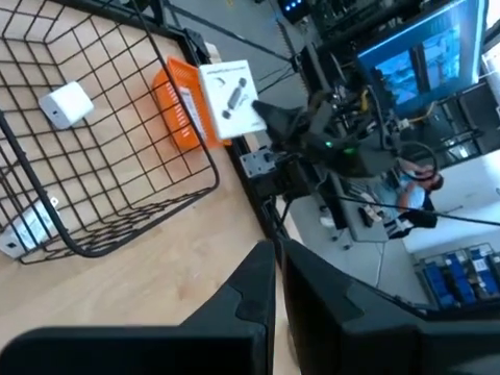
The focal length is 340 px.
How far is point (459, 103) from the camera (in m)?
4.883
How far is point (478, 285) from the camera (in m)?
4.894
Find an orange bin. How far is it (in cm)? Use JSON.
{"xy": [182, 71], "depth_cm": 58.4}
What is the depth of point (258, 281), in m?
0.075
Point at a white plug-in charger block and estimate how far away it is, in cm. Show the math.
Pixel: (67, 104)
Edges: (48, 117), (84, 93)
Size in pixels = √((84 − 48)² + (117 − 93)²) = 43 px
Physical size ≈ 5.0 cm
Distance = focal length × physical size ÷ size in pixels = 340 × 5.0 ÷ 43 = 39.5 cm
